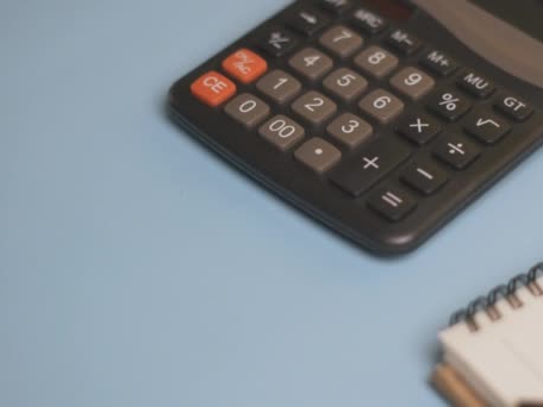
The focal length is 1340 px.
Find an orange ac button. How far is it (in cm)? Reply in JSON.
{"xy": [245, 66], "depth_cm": 55.2}
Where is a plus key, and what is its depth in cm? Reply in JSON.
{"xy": [370, 166], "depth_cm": 51.4}
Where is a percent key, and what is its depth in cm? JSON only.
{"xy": [449, 105], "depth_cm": 53.2}
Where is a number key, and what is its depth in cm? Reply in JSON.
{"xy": [279, 86], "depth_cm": 54.3}
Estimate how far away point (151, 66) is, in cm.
57.8
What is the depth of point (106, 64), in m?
0.579
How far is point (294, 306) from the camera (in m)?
0.496
